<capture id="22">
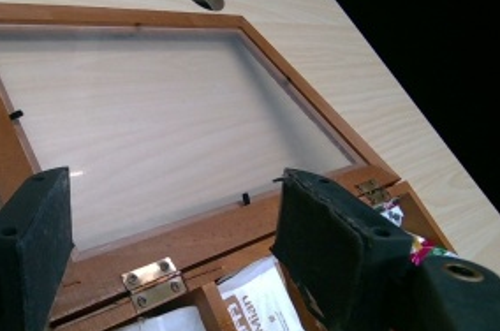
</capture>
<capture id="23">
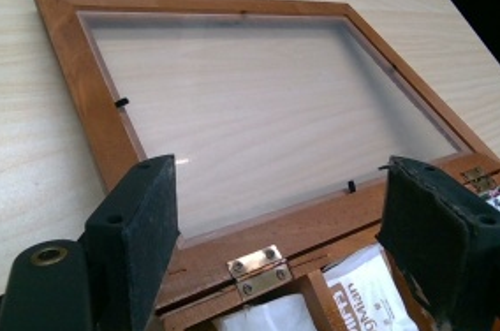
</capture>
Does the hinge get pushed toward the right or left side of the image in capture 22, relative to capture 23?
Left
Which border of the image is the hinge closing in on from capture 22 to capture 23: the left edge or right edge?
Right edge
